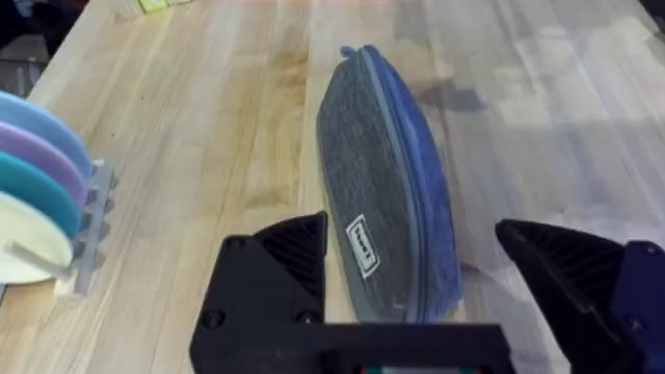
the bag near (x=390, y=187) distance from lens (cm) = 22
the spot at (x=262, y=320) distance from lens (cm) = 11
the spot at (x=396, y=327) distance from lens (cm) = 10
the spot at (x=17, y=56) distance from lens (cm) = 163
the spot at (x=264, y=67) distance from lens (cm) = 42
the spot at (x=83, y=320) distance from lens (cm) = 28
